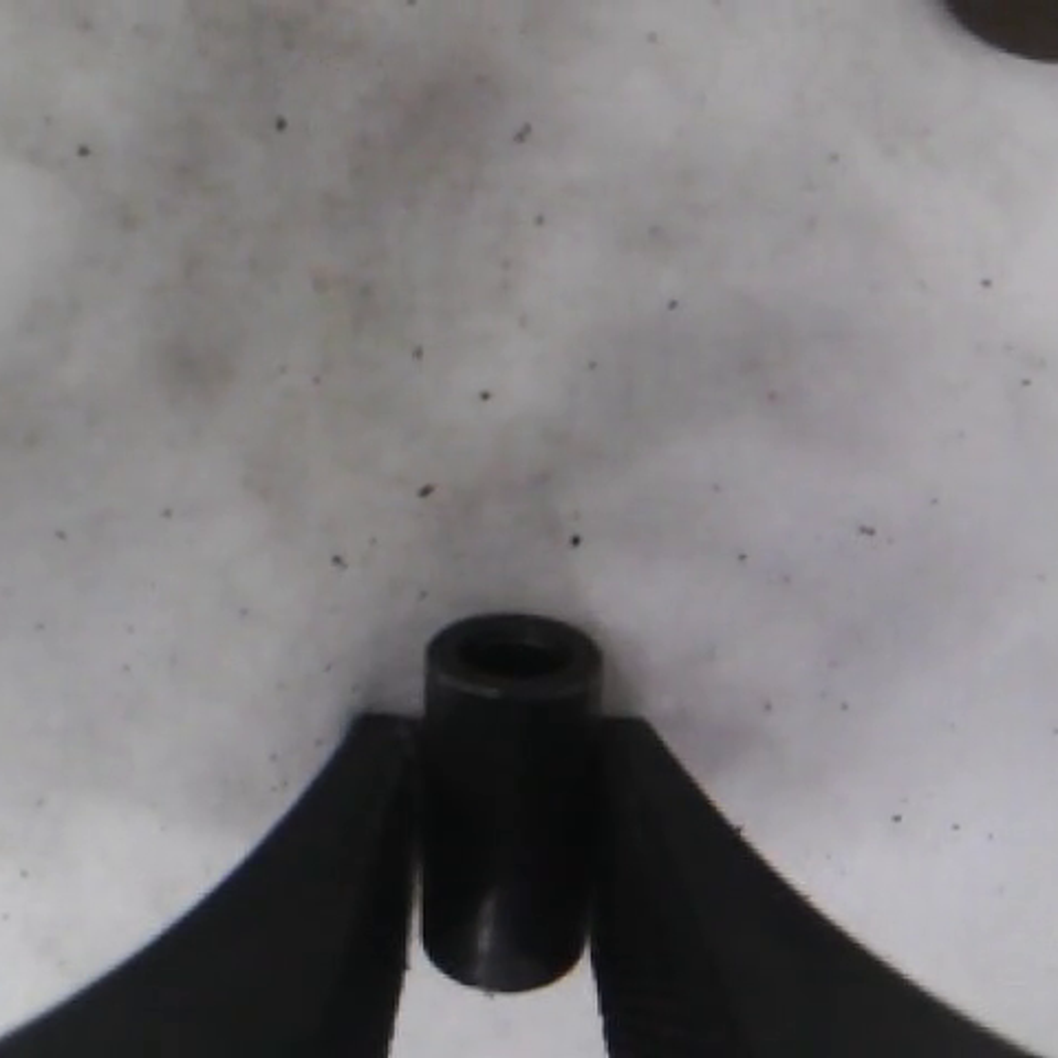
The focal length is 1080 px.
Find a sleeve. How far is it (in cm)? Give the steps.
Location: (510, 827)
Edges: (510, 613), (510, 992)
Apparent size = 992 - 613 = 379 px
True size ≈ 3.7 cm
Depth = focal length · true size / apparent size = 1080 · 3.7 / 379 = 10.5 cm
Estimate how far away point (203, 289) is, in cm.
9.9
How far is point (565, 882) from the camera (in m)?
0.11
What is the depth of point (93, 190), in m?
0.10
